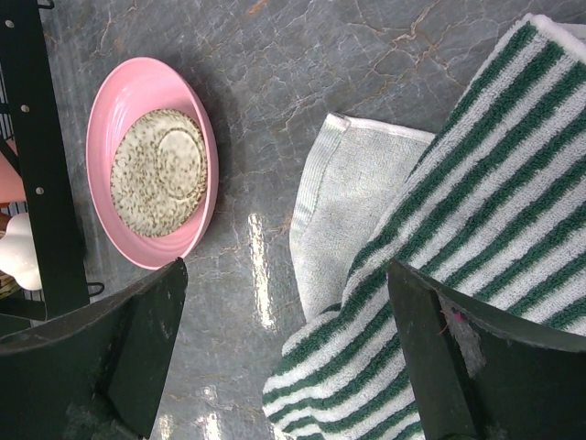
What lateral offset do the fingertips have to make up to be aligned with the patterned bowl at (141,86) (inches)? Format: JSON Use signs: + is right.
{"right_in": -5.6}
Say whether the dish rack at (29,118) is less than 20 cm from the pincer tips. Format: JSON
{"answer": false}
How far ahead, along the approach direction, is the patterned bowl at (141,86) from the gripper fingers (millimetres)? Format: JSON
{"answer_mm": 246}
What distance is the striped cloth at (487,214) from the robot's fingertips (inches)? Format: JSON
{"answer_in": 4.6}
